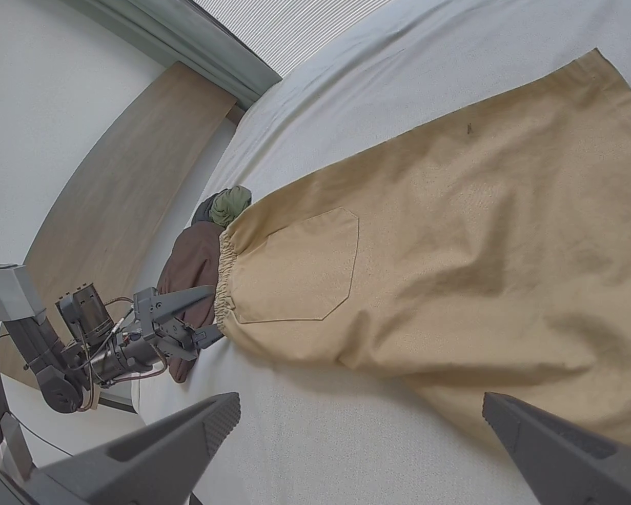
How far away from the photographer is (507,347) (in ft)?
0.384

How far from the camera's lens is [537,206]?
0.459 feet

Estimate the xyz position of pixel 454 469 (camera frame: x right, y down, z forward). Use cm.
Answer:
(7.6, 12.6, 11.1)

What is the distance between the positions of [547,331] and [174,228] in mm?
1177

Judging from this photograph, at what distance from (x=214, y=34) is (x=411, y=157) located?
1331 mm

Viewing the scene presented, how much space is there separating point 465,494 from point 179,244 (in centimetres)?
67.3

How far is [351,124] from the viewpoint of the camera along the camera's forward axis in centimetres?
39.0

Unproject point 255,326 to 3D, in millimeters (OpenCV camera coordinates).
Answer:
(-61, 72, 259)

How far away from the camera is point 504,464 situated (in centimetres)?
9.4

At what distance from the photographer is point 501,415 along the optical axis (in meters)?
0.066

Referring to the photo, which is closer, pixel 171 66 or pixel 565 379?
pixel 565 379

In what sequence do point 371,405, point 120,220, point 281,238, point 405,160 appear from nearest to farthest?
point 371,405, point 405,160, point 281,238, point 120,220

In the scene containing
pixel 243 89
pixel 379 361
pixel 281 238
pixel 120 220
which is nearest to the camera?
pixel 379 361

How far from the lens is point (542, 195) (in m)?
0.140

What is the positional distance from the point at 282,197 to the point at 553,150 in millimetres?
275

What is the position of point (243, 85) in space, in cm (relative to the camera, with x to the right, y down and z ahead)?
(-38.9, -84.5, 124.0)

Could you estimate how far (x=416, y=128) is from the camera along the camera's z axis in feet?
0.741

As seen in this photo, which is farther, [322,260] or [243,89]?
[243,89]

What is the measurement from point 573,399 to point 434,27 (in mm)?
577

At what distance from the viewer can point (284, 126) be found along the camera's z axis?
0.633 meters

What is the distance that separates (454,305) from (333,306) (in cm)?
9.9

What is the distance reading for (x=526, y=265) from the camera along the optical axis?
133mm

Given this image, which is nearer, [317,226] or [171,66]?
[317,226]
